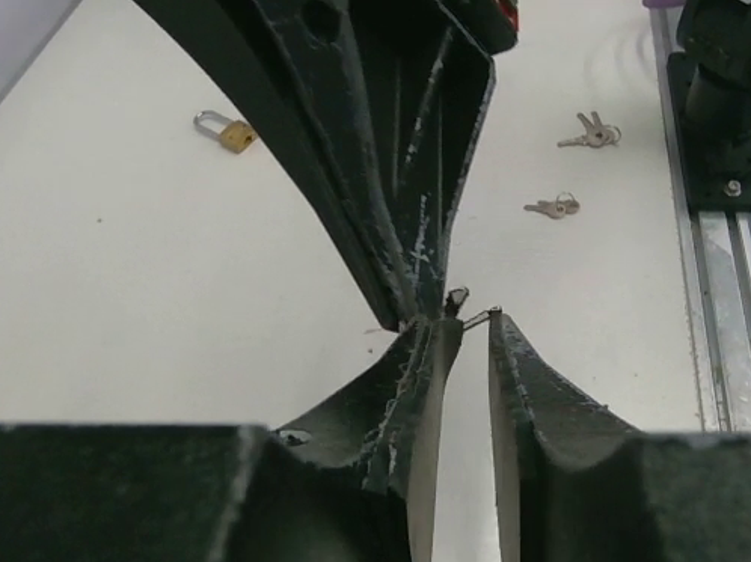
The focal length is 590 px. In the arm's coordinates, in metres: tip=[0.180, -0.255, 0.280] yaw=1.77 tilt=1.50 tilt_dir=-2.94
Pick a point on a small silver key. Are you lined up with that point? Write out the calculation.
Small silver key: pixel (599, 136)
Where the gripper would land if it went straight down: (505, 535)
Gap right in the image ≈ 0.096 m
Gap up in the image ≈ 0.336 m
Image right, in the arm's axes = (cos(yaw), sin(yaw)) = (cos(1.77), sin(1.77)) = (-0.198, 0.980)
Image up, in the arm's axes = (-sin(yaw), cos(yaw)) = (-0.980, -0.198)
Move = gap right · image right + gap up · image up = 0.096 · (-0.198, 0.980) + 0.336 · (-0.980, -0.198) = (-0.348, 0.028) m
Target = tip + move = (0.180, -0.255) + (-0.348, 0.028) = (-0.168, -0.227) m
Distance to move = √((-0.348)² + 0.028²) = 0.349 m
Lined up (within 0.02 m)? 0.349 ≥ 0.02, so no
